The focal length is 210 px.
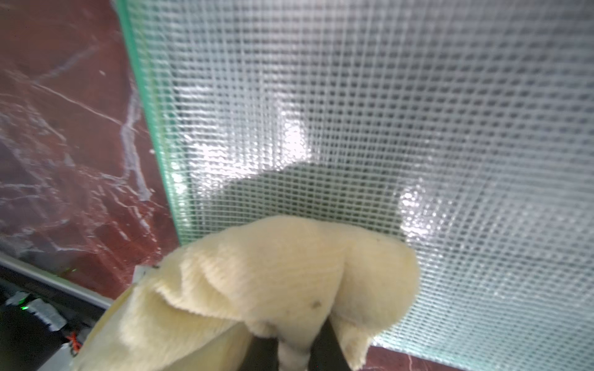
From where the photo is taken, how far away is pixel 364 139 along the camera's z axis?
76 mm

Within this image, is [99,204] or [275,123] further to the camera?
[99,204]

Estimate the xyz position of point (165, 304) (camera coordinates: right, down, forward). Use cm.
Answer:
(-4.5, 4.1, 7.4)

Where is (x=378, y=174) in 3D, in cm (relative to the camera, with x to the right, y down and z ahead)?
(3.3, -0.3, 8.0)

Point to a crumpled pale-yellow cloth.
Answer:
(273, 273)

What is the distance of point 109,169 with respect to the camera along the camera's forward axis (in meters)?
0.116

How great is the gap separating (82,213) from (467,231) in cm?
21.8

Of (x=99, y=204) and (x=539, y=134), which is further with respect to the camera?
(x=99, y=204)

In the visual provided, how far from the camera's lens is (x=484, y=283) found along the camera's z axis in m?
0.088

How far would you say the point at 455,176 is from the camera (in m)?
0.073

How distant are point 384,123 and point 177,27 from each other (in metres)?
0.079

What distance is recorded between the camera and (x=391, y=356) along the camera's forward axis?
0.419 ft

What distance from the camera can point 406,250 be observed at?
8.0cm

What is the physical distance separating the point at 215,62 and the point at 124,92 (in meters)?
0.051

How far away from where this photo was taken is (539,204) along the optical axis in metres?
0.070

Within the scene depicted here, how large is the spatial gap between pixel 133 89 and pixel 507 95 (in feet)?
0.448

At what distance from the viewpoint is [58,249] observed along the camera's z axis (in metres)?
0.171

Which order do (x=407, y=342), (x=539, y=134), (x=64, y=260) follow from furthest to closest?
(x=64, y=260), (x=407, y=342), (x=539, y=134)
